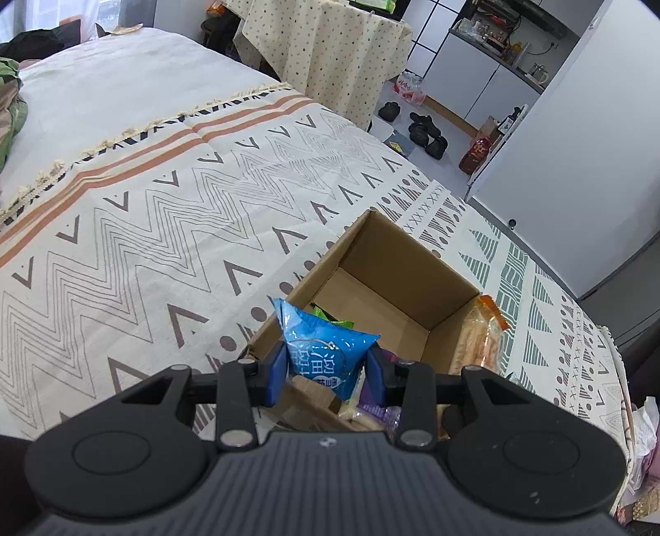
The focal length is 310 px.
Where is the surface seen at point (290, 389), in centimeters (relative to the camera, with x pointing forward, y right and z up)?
(17.8, -2.3, -7.0)

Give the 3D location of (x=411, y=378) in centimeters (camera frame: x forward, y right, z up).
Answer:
(8.9, 2.6, -3.2)

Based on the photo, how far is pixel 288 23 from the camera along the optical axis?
23.02 inches

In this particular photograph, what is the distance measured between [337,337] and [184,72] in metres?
0.764

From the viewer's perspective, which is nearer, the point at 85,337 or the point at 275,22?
the point at 85,337

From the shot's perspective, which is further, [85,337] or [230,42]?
[230,42]

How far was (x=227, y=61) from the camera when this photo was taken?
0.659 m

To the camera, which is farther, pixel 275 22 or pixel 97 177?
pixel 275 22

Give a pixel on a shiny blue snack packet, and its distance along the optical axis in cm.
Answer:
(326,356), 13.2 cm

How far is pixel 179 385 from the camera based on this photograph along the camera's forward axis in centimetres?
7.8

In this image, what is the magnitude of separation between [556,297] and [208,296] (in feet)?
2.172

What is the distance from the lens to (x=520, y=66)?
187.1 centimetres

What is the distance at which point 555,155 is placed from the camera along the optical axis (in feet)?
3.568

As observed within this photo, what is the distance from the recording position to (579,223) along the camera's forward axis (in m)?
1.161

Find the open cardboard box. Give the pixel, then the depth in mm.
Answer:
(395, 289), 350 mm

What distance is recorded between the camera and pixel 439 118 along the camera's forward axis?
217.2 centimetres

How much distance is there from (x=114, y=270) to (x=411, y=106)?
240.8cm

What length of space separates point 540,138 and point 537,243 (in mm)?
570

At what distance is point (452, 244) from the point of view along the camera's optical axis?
49.9cm
